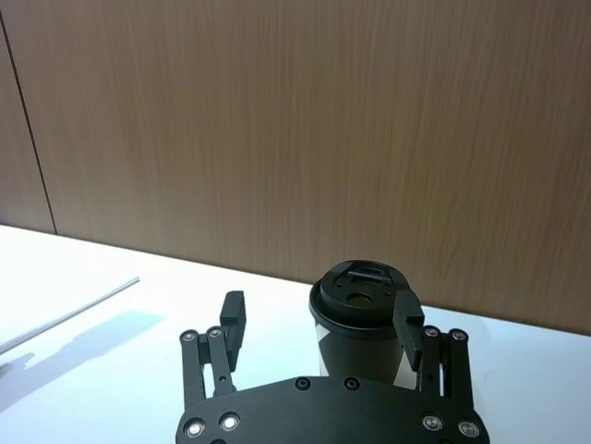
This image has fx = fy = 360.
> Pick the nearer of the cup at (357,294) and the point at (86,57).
the cup at (357,294)
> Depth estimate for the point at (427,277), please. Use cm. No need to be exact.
44 centimetres
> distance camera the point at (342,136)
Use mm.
413 millimetres
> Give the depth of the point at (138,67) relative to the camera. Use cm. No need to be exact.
46 centimetres
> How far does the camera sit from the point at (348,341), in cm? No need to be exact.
27 centimetres
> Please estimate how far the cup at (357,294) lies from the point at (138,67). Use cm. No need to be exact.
40 centimetres
